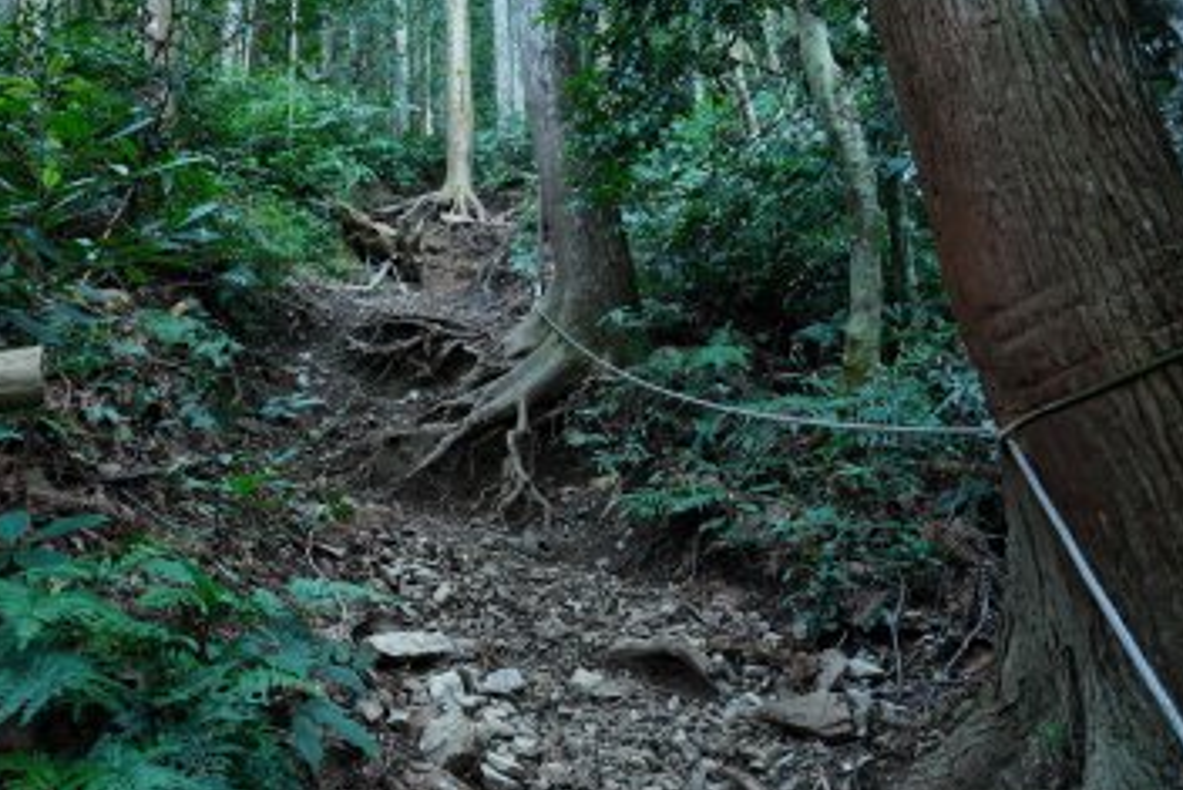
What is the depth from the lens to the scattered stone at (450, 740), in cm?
361.9
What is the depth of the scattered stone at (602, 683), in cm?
436.3
